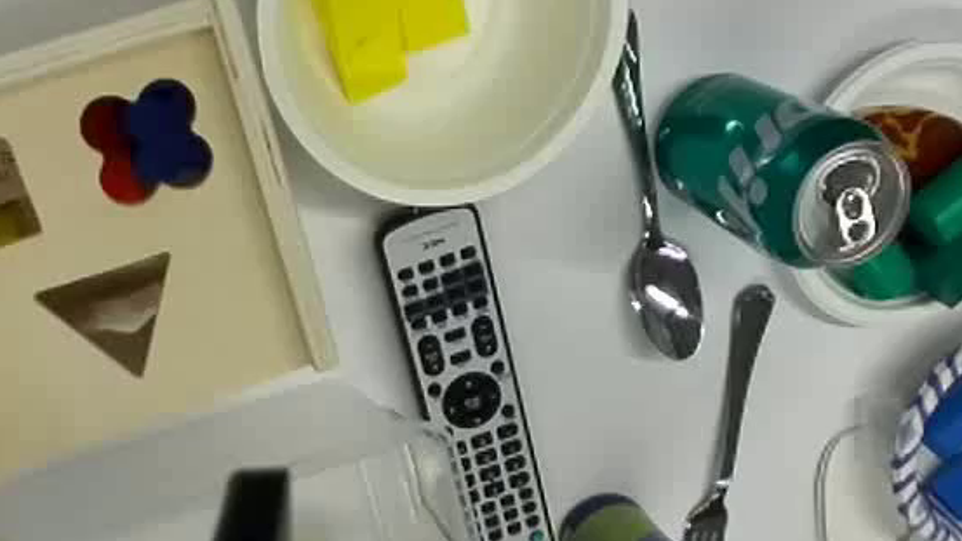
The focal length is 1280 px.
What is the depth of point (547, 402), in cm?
65.7
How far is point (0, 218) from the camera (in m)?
0.430
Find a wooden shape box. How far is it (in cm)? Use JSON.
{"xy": [82, 312], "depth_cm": 44.3}
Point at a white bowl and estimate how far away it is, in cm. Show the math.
Position in the image: (439, 141)
Endpoints: (258, 7), (627, 7)
Size in the image = 627 - 258 = 369 px
Physical size ~ 15.5 cm
Depth = focal length * physical size / size in the image = 1280 * 15.5 / 369 = 53.8 cm
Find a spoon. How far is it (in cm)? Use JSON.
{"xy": [663, 277], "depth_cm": 63.2}
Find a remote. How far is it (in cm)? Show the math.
Position in the image: (430, 237)
Endpoints: (422, 400), (515, 376)
Size in the image = sqrt((515 - 422)**2 + (400 - 376)**2) = 96 px
Physical size ~ 4.7 cm
Depth = focal length * physical size / size in the image = 1280 * 4.7 / 96 = 62.7 cm
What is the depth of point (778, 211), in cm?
51.9
